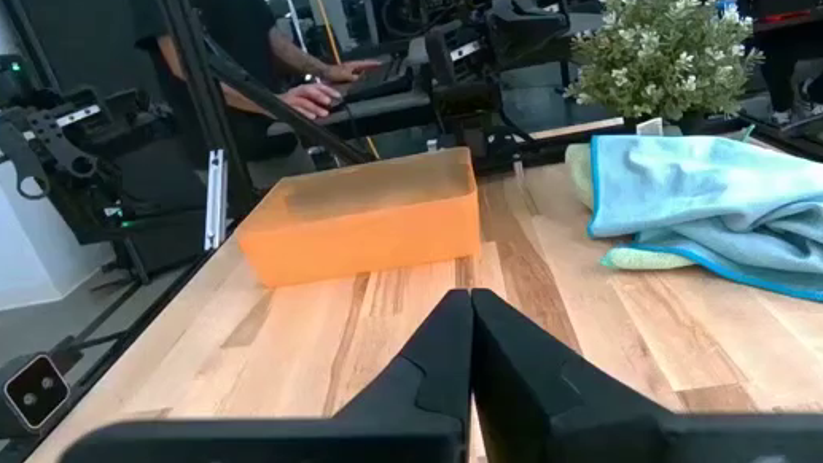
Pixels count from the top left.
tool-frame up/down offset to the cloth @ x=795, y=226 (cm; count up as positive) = -8.1
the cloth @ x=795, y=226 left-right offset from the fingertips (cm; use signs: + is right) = 26.9
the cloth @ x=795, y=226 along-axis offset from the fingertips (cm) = 26.5
